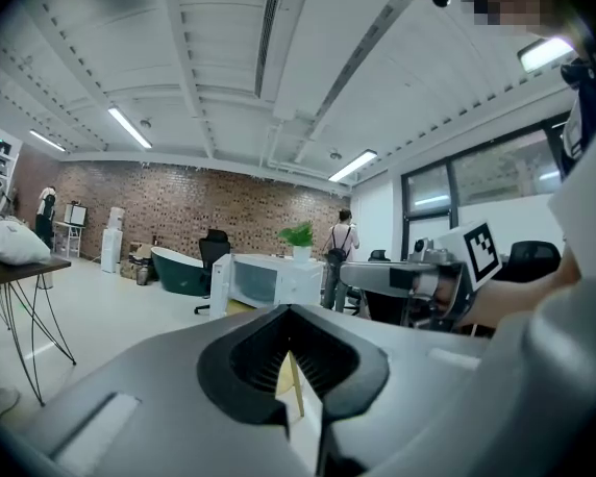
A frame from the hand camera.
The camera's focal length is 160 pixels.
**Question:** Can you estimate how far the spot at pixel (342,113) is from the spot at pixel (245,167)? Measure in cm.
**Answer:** 222.5 cm

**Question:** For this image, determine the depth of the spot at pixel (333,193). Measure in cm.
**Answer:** The depth is 375.7 cm.

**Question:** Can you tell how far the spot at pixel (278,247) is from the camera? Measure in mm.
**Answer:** 3318 mm from the camera.

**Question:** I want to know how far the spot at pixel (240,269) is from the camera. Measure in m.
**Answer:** Its depth is about 0.816 m.

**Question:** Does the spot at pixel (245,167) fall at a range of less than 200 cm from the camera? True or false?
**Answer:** false

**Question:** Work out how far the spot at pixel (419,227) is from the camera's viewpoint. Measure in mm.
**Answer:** The camera is 2383 mm from the spot at pixel (419,227).

